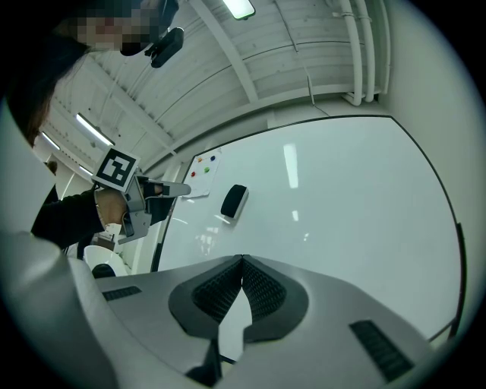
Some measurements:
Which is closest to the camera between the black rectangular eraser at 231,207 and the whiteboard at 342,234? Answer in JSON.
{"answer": "whiteboard"}
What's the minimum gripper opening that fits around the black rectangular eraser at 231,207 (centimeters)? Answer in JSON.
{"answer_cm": 6.4}
